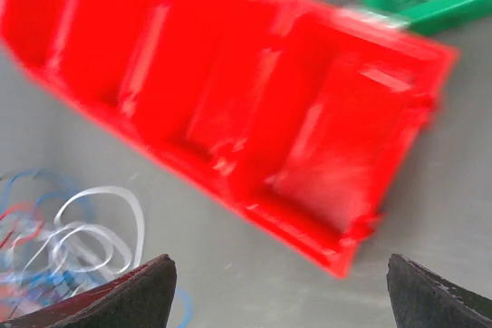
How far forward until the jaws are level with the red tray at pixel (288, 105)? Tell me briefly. Still 18.4 centimeters.
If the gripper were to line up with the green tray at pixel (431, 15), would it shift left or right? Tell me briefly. For the green tray at pixel (431, 15), it's right.
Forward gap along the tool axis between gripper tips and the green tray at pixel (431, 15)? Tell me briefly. Close to 17.0 centimeters.
